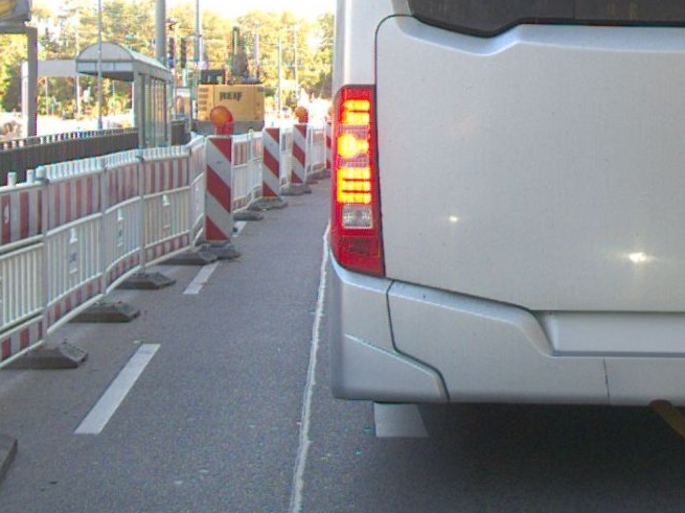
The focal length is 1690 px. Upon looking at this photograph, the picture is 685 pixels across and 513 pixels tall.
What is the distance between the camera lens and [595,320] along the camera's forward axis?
20.7 ft

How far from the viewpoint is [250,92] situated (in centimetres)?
6342

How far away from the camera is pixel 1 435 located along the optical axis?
743 cm

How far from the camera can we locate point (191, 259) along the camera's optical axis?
16713 mm

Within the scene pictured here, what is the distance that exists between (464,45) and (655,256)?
1027 millimetres

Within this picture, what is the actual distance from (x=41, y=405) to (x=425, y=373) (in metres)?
2.69

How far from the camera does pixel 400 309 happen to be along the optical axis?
20.7 feet

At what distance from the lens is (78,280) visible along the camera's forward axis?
11364 mm

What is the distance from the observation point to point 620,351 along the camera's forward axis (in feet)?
20.5

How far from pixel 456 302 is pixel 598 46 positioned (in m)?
1.05

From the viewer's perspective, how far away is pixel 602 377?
626 centimetres

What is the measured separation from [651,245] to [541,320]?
19.2 inches

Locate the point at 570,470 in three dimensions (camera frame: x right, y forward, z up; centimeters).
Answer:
(88, 655, -79)

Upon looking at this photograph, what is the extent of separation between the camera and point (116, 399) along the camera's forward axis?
893 cm

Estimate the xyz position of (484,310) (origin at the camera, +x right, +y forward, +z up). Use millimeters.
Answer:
(528, 6271, -192)

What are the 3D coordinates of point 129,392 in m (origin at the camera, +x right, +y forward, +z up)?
(-1.10, 9.01, -0.67)

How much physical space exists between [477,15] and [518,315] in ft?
3.53

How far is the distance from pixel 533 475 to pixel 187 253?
1067 centimetres
